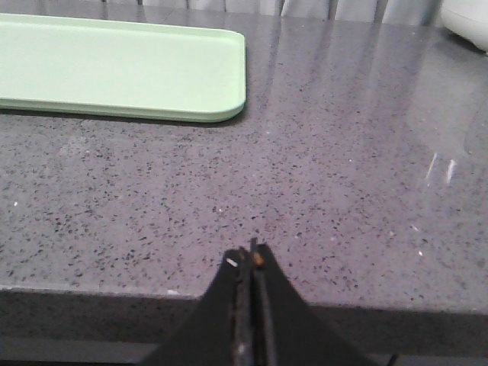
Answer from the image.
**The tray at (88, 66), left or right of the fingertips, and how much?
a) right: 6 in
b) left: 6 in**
b)

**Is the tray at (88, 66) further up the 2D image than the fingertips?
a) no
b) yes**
b)

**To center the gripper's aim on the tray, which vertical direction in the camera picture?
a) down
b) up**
b)

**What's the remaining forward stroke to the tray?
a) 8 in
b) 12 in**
b)

